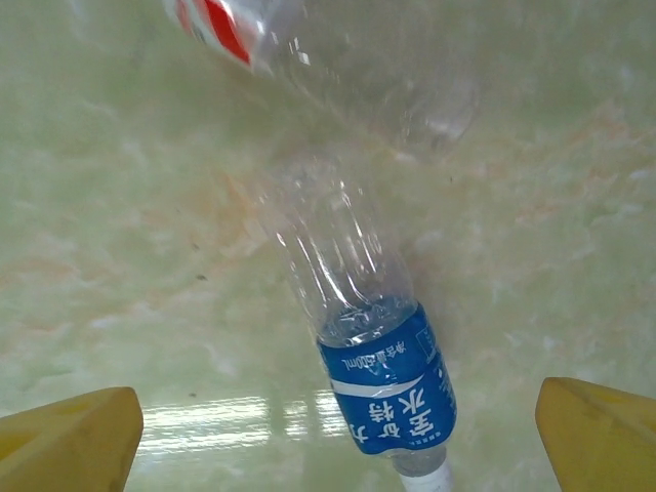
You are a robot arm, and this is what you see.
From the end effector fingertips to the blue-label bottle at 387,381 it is 109 mm.
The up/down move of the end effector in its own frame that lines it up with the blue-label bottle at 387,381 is 69 mm down.
